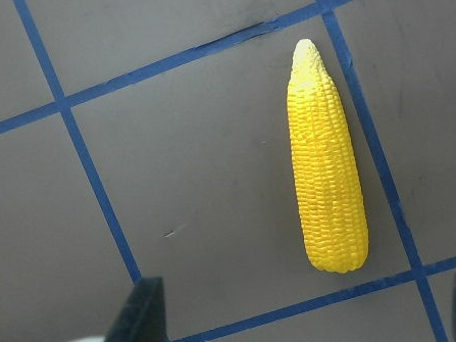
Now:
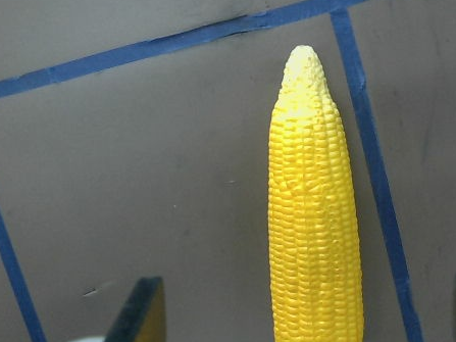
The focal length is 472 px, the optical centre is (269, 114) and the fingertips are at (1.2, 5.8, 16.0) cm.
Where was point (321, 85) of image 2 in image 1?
[319, 65]
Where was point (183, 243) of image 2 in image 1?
[233, 191]
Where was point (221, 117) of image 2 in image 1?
[251, 96]
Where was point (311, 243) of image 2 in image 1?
[323, 173]
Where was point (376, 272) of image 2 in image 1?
[376, 199]
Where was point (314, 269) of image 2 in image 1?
[327, 191]
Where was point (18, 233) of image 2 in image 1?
[115, 195]
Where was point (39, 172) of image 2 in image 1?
[126, 149]
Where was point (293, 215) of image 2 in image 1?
[309, 156]
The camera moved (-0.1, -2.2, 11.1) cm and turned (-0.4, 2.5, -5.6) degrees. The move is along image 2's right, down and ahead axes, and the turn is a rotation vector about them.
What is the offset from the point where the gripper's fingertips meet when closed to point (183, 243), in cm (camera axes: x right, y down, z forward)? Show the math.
In image 1: (233, 191)
Lens distortion: small
Without the rotation = (233, 191) rotated by (0.4, -2.5, 5.6) degrees = (205, 183)
Shift in y = 183 − 243 = -60 px
Pixels from centre = 183 − 114 = 69 px
Depth = (focal length × move down − pixels from centre × move ahead) ÷ shift = (472 × (-2.2) − 69 × 11.1) ÷ (-60) = (-1038.4 − 765.9) ÷ (-60) = -1804.3 ÷ (-60) = 30.1 cm
Right of the camera = (x − centre x) × depth ÷ focal length = (183 − 269) × 30.1 ÷ 472 = -5.5 cm
Down from the camera = (y − centre y) × depth ÷ focal length = (243 − 114) × 30.1 ÷ 472 = 8.2 cm
From the fingertips = (right, down, depth) − fingertips = (-5.5, 8.2, 30.1) − (1.2, 5.8, 16.0) = (-6.7, 2.4, 14.1) cm
Between the fingers? no
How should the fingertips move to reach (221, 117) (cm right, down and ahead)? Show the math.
In image 1: (251, 96)
Lens distortion: small
Without the rotation = (251, 96) rotated by (0.4, -2.5, 5.6) degrees = (232, 90)
Shift in y = 90 − 117 = -27 px
Pixels from centre = 90 − 114 = -24 px
Depth = (focal length × move down − pixels from centre × move ahead) ÷ shift = (472 × (-2.2) − (-24) × 11.1) ÷ (-27) = (-1038.4 − (-266.4)) ÷ (-27) = -772 ÷ (-27) = 28.6 cm
Right of the camera = (x − centre x) × depth ÷ focal length = (221 − 269) × 28.6 ÷ 472 = -2.9 cm
Down from the camera = (y − centre y) × depth ÷ focal length = (117 − 114) × 28.6 ÷ 472 = 0.2 cm
From the fingertips = (right, down, depth) − fingertips = (-2.9, 0.2, 28.6) − (1.2, 5.8, 16.0) = (-4.1, -5.6, 12.6) cm
Between the fingers? no
